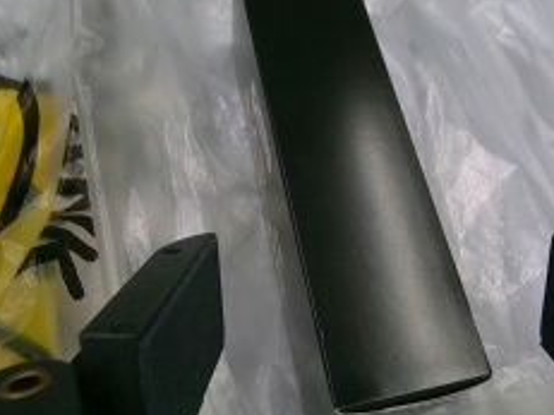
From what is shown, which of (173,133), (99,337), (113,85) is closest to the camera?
(99,337)

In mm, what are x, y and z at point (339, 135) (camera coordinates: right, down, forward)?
(21, -24, 175)

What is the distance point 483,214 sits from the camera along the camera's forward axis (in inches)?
8.14

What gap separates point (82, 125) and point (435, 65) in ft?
0.52

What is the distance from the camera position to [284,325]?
0.644 ft

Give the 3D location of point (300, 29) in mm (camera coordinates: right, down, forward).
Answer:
(9, -65, 194)

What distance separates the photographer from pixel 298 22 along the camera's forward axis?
19.6cm

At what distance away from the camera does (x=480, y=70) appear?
0.786ft

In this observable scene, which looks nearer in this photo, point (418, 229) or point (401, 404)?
point (401, 404)

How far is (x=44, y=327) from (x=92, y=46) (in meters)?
0.09

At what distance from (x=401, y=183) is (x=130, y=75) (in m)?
0.10

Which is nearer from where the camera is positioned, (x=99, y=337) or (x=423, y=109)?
(x=99, y=337)

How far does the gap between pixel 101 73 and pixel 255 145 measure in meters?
0.06

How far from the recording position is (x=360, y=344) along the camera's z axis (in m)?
0.14

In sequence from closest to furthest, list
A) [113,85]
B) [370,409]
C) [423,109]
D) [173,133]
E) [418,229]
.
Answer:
[370,409] → [418,229] → [113,85] → [173,133] → [423,109]

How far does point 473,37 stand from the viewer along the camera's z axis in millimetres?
248

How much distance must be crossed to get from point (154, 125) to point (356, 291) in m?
0.10

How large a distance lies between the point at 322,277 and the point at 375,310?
0.060ft

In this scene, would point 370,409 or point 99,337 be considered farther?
point 370,409

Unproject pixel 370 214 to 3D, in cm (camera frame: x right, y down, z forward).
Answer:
(3.0, 0.2, 16.2)

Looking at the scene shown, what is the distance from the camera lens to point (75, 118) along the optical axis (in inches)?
7.79

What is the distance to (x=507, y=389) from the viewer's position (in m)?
0.19

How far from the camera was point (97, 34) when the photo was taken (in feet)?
0.60
